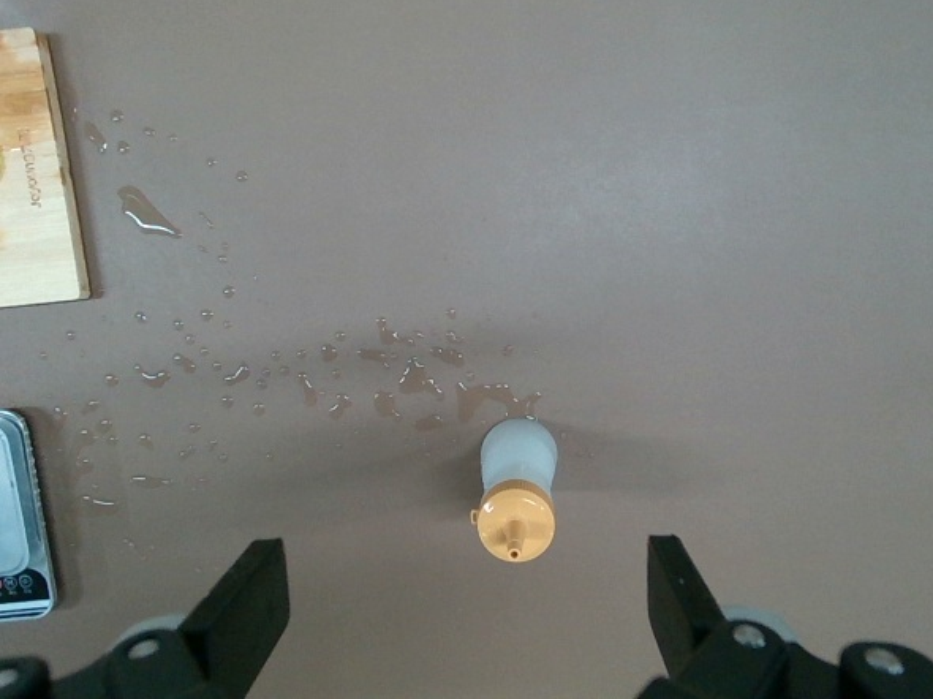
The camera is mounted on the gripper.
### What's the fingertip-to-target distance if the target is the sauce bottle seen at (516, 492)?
0.259m

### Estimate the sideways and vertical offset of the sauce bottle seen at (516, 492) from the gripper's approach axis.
right 0.017m and down 0.085m

